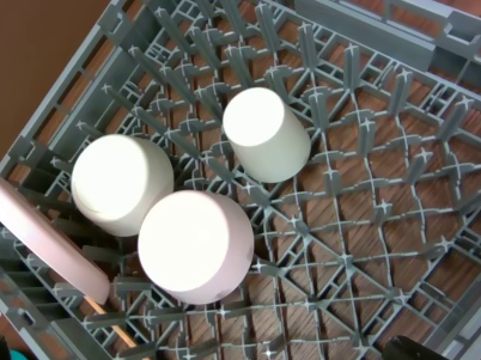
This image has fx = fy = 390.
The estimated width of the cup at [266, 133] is 6.4 cm.
